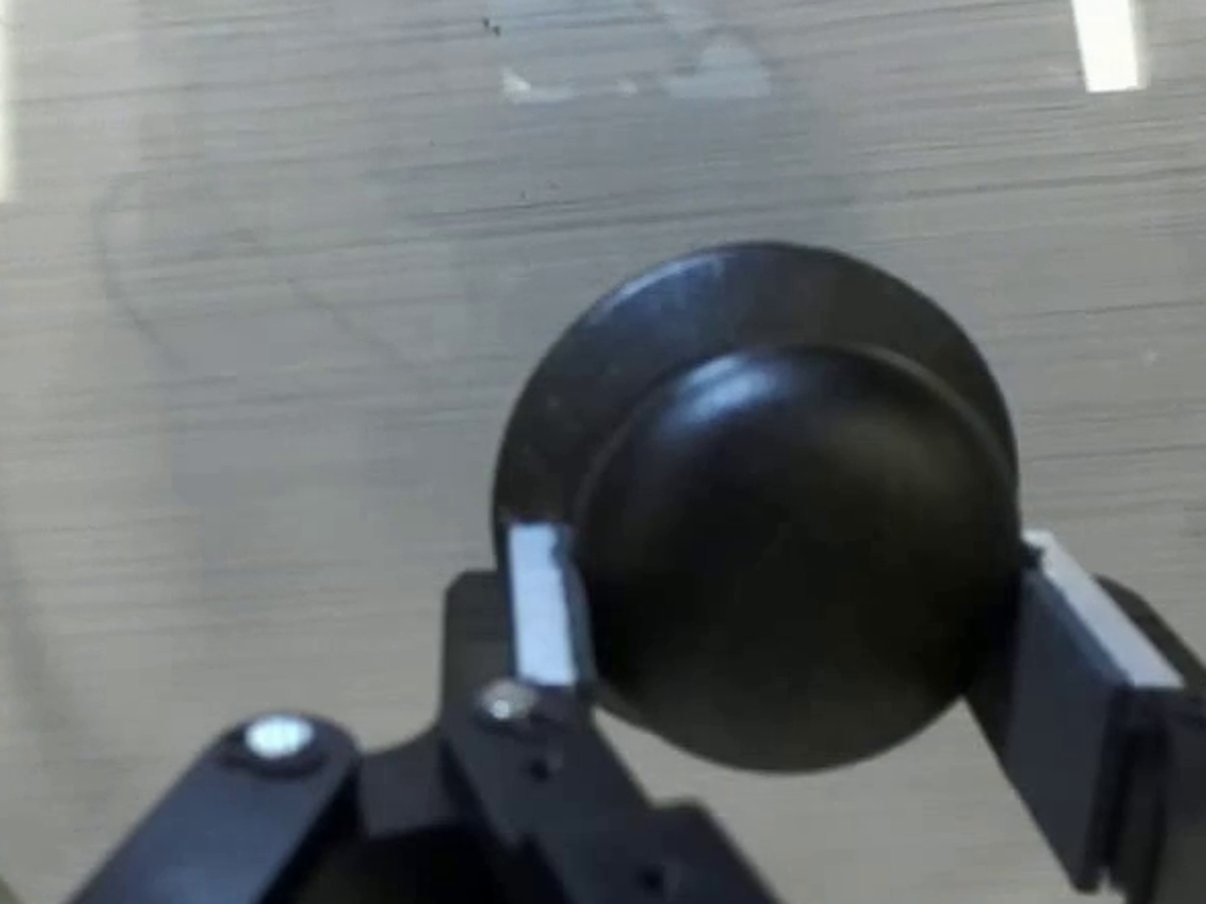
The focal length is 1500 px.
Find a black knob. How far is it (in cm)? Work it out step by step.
Position in the image: (802, 539)
Endpoints: (634, 279), (920, 728)
Size in pixels = √((920 - 634)² + (728 - 279)²) = 532 px
Actual size ≈ 5.7 cm
Depth = focal length · actual size / size in pixels = 1500 · 5.7 / 532 = 16.1 cm
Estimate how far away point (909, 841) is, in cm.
31.7
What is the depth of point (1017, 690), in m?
0.16
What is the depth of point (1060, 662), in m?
0.15
